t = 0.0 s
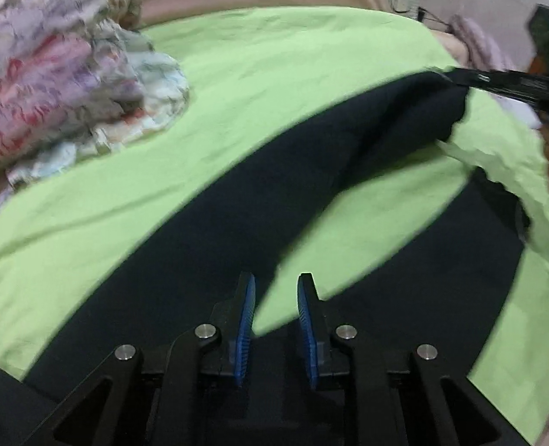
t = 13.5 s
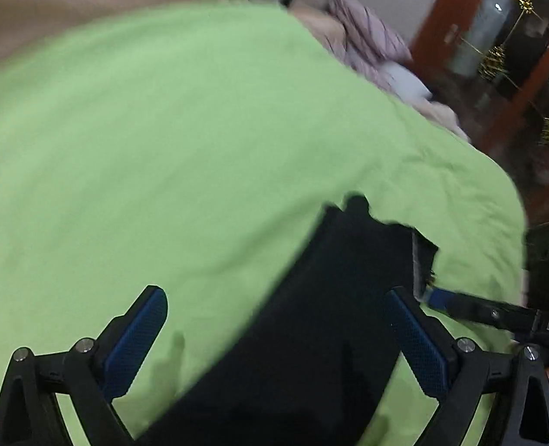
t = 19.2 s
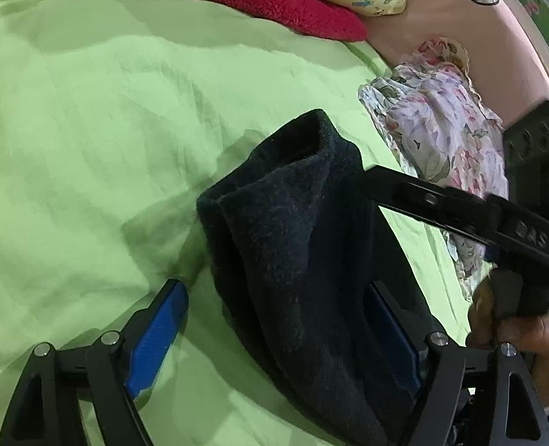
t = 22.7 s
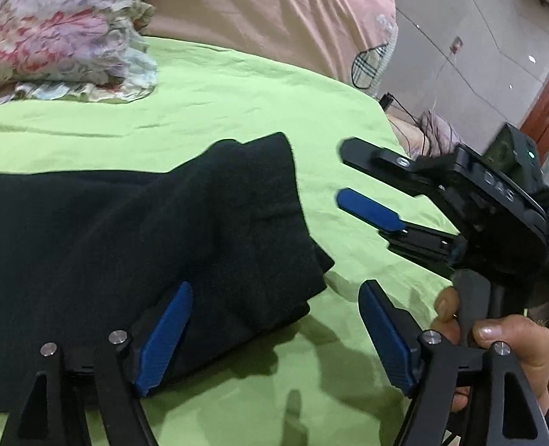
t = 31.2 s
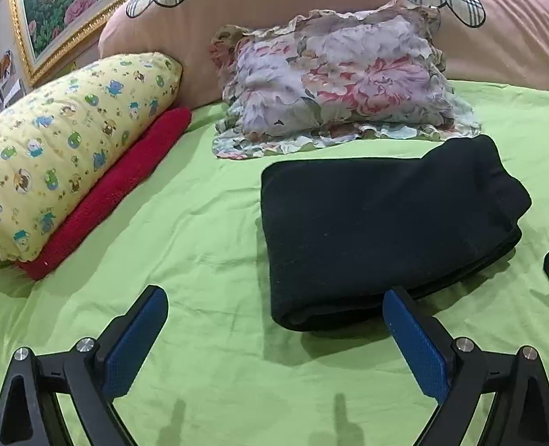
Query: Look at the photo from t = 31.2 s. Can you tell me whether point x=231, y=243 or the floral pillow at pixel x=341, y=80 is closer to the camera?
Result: Point x=231, y=243 sits closer.
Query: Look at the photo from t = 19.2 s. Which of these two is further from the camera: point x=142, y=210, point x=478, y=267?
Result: point x=478, y=267
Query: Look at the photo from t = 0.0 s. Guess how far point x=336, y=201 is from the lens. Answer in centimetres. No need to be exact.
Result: Depth: 21 centimeters.
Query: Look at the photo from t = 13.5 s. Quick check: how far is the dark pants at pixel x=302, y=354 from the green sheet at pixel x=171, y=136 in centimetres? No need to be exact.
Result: My estimate is 22 centimeters.
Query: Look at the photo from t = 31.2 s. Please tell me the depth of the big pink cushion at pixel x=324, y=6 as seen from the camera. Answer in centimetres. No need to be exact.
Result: I'd estimate 37 centimeters.
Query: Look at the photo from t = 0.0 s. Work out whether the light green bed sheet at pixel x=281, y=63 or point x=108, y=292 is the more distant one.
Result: My answer is the light green bed sheet at pixel x=281, y=63.
